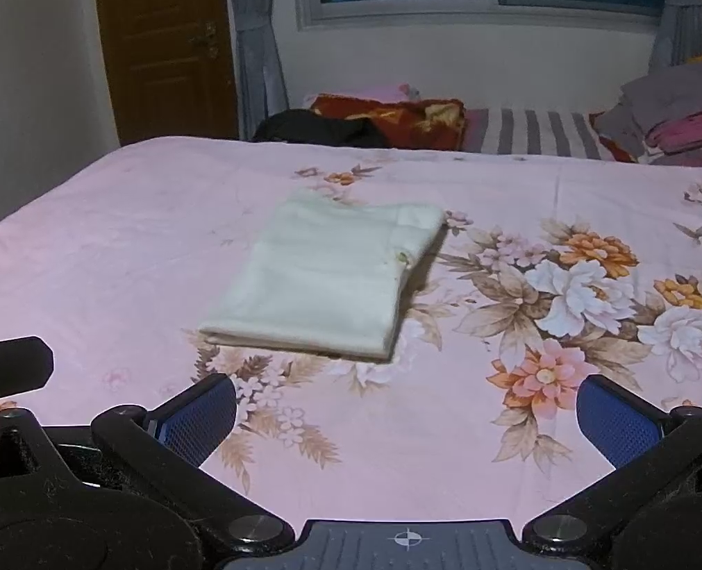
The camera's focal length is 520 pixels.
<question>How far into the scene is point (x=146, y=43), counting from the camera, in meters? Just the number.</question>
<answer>2.305</answer>
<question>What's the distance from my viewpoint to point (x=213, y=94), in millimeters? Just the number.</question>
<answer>2350</answer>
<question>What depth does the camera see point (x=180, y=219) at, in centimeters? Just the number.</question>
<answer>71.0</answer>
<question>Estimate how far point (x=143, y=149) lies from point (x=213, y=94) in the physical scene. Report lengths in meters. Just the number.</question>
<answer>1.532</answer>
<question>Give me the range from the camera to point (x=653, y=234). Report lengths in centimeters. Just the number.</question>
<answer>57.4</answer>
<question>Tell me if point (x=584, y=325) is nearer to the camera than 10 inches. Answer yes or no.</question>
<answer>No</answer>
